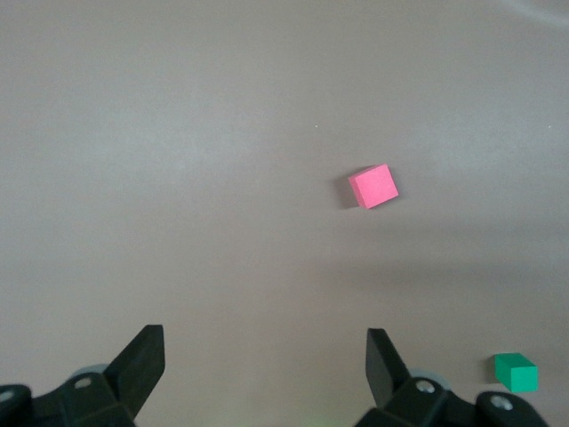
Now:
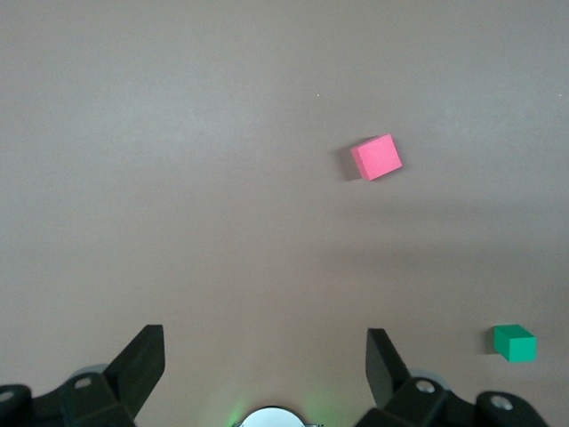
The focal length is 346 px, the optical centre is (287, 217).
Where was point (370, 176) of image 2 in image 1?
[367, 204]
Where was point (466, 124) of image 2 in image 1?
[460, 154]
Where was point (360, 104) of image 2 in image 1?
[357, 135]
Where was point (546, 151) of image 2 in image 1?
[539, 180]
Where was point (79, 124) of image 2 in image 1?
[82, 153]
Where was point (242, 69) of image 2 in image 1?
[242, 101]
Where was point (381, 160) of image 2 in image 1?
[378, 189]
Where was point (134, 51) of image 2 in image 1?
[138, 83]
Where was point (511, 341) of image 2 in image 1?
[513, 370]
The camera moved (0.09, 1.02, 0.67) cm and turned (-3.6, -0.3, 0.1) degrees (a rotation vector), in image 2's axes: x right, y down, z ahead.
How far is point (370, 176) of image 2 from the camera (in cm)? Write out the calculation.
Match in image 1: (367, 204)
Lens distortion: small
Corrected for the turn = (367, 204) rotated by (3.6, 0.3, -0.1) degrees = (369, 182)
Disparity in y = 182 - 176 = 6 px, too small to triangulate
Depth ~ 58.9 cm
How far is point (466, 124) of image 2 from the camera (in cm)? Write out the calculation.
Match in image 1: (460, 154)
Lens distortion: small
Corrected for the turn = (460, 154) rotated by (3.6, 0.3, -0.1) degrees = (465, 131)
Disparity in y = 131 - 124 = 7 px, too small to triangulate
Depth ~ 62.2 cm
